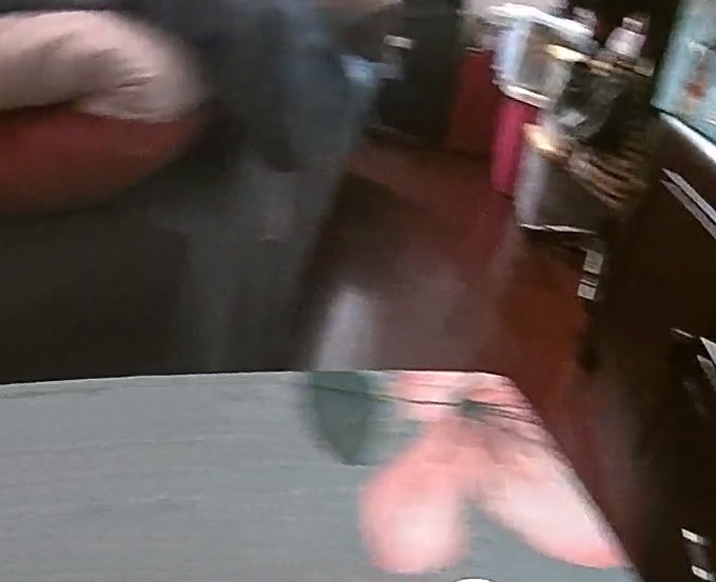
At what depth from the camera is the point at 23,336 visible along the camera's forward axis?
49.9 centimetres

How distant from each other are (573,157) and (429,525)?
1.735m

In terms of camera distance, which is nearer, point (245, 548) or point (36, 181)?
point (245, 548)

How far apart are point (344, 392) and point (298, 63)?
0.269 meters

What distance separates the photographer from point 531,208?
2.087 metres

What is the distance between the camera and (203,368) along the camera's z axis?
539mm

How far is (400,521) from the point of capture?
0.278 m

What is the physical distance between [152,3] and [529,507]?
422 mm

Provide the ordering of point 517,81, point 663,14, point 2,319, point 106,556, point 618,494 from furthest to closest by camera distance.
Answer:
point 517,81 > point 663,14 > point 618,494 > point 2,319 > point 106,556

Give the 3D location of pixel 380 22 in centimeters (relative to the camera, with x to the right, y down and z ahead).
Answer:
(4.0, -40.7, 90.8)

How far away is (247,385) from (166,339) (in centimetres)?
19.8

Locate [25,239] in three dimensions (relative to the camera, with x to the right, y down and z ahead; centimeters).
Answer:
(-26.4, -5.5, 47.5)

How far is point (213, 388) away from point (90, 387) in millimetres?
66

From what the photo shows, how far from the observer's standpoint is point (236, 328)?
65.1cm

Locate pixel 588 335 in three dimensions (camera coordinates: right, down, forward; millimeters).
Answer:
(538, 81, 1449)

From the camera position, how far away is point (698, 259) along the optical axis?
98.3 centimetres

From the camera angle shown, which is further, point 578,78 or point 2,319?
point 578,78

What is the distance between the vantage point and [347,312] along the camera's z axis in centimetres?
147.8

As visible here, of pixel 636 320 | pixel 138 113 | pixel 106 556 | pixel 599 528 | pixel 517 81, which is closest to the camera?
pixel 106 556

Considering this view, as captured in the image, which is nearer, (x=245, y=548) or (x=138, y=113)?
(x=245, y=548)

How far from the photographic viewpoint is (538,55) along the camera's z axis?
7.106 ft

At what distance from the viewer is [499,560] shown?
0.884ft

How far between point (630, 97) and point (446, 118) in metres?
1.196
